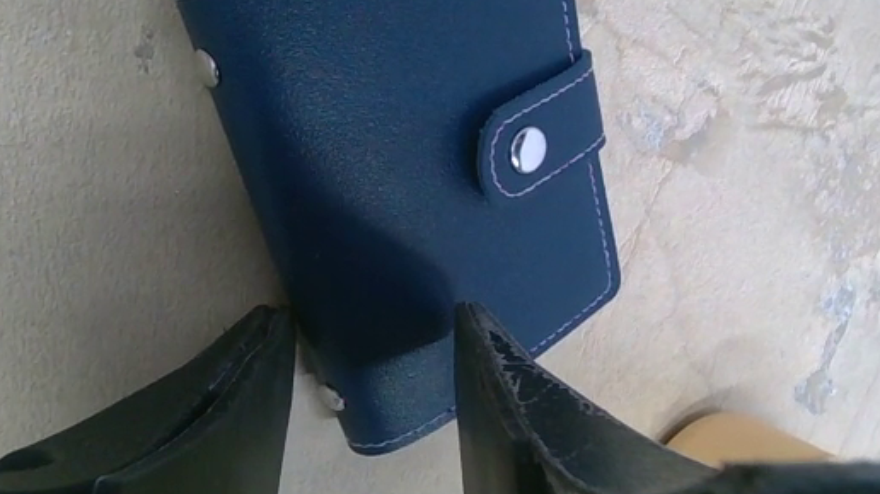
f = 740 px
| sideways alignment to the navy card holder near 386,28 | right: 0.004 meters |
